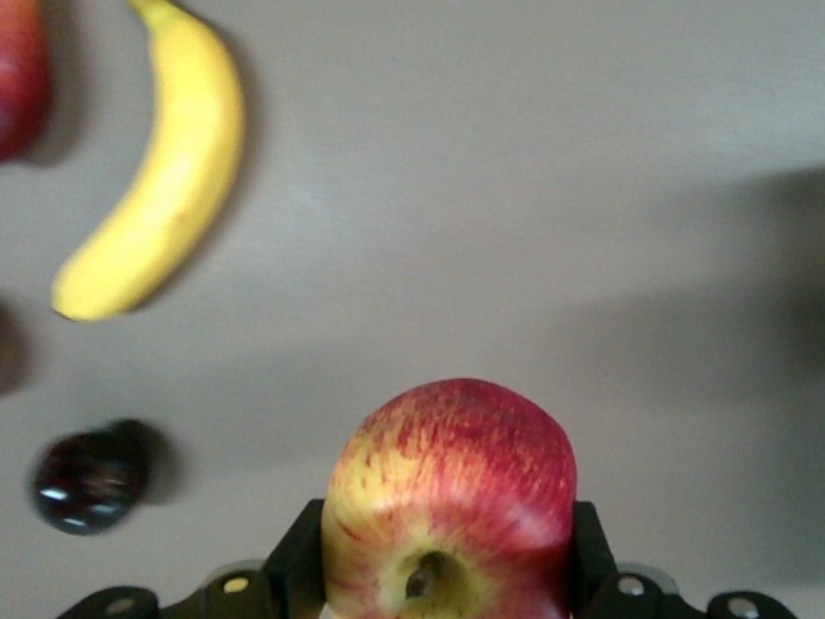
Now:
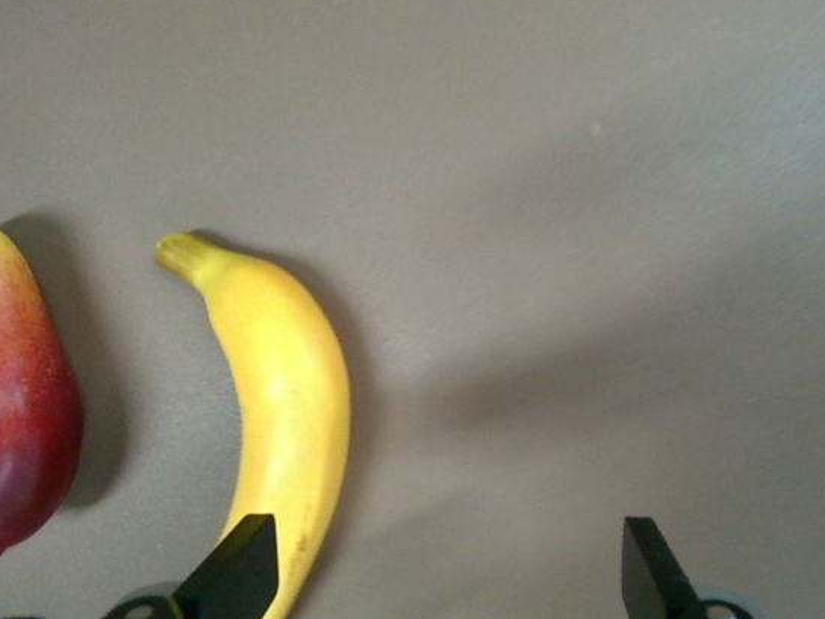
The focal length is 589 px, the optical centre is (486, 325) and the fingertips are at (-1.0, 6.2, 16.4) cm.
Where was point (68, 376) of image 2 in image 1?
[47, 63]
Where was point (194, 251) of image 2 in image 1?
[151, 0]
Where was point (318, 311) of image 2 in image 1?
[232, 69]
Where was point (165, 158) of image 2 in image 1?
out of view
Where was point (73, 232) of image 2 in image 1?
out of view
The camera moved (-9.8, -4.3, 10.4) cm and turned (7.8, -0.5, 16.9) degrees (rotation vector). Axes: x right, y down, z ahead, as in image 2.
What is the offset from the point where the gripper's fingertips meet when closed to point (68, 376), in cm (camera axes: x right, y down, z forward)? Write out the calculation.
In image 1: (47, 63)
Lens distortion: small
Corrected for the turn = (47, 63) rotated by (-7.8, 0.5, -16.9) degrees = (26, 284)
Parallax in y = 284 - 376 = -92 px
Pixels from centre = 284 - 325 = -41 px
Depth = (focal length · move down - pixels from centre · move ahead) / parallax = (589 · (-4.3) - (-41) · 10.4) / (-92) = (-2532.7 - (-426.4)) / (-92) = -2106.3 / (-92) = 22.9 cm
Right of the camera ≈ -16.5 cm
Down from the camera ≈ 2.0 cm
From the fingertips = (right, down, depth) - fingertips = (-16.5, 2.0, 22.9) - (-1.0, 6.2, 16.4) = (-15.5, -4.2, 6.5) cm
Would the fingertips close on that exact spot? no
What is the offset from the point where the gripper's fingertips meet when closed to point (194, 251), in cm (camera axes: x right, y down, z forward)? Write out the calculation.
In image 1: (151, 0)
Lens distortion: small
Corrected for the turn = (151, 0) rotated by (-7.8, 0.5, -16.9) degrees = (110, 200)
Parallax in x = 110 - 194 = -84 px
Pixels from centre = 110 - 486 = -376 px
Depth = (focal length · move right - pixels from centre · move ahead) / parallax = (589 · (-9.8) - (-376) · 10.4) / (-84) = (-5772.2 - (-3910.4)) / (-84) = -1861.8 / (-84) = 22.2 cm
Right of the camera = (x - centre x) · depth / focal length = (194 - 486) · 22.2 / 589 = -11.0 cm
Down from the camera = (y - centre y) · depth / focal length = (251 - 325) · 22.2 / 589 = -2.8 cm
From the fingertips = (right, down, depth) - fingertips = (-11.0, -2.8, 22.2) - (-1.0, 6.2, 16.4) = (-10.0, -9.0, 5.8) cm
Would the fingertips close on that exact spot? no
